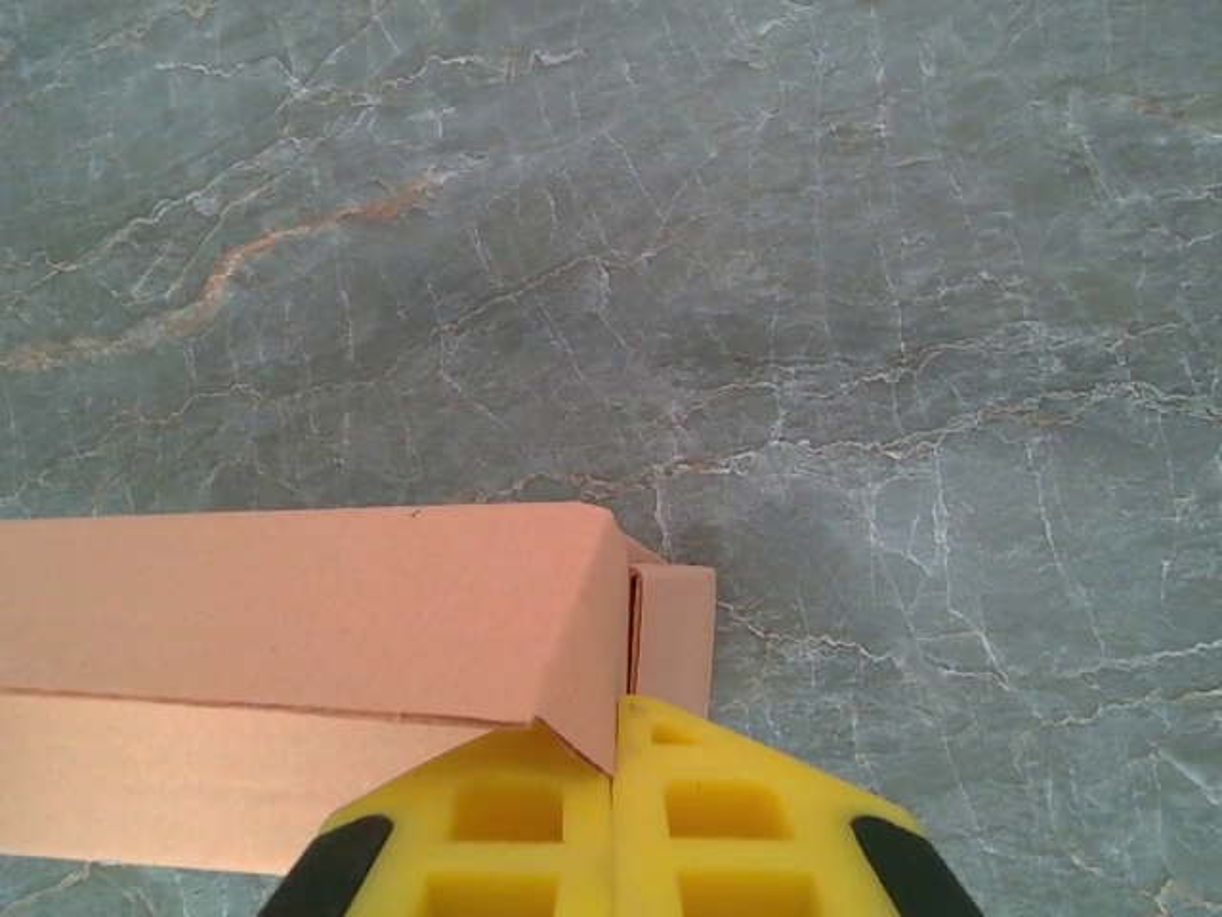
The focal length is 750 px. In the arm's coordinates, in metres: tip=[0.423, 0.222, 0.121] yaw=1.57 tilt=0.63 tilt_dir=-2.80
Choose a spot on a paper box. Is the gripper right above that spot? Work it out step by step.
Paper box: at (218, 677)
Spot straight below the gripper: (717, 641)
Offset right in the picture ~ -0.032 m
Offset up in the picture ~ 0.010 m (measured parallel to the ground, though from here the point appears below the landing spot)
Picture right, in the arm's axes = (cos(yaw), sin(yaw)) = (cos(1.57), sin(1.57)) = (0.001, 1.000)
Picture up, in the arm's axes = (-sin(yaw), cos(yaw)) = (-1.000, 0.001)
Move = offset right * picture right + offset up * picture up = -0.032 * (0.001, 1.000) + 0.010 * (-1.000, 0.001) = (-0.010, -0.032) m
Goal = tip + move = (0.423, 0.222) + (-0.010, -0.032) = (0.413, 0.190) m
Distance to move = sqrt((-0.010)**2 + (-0.032)**2) = 0.034 m
Lined up (within 0.02 m)? 0.034 >= 0.02, so no
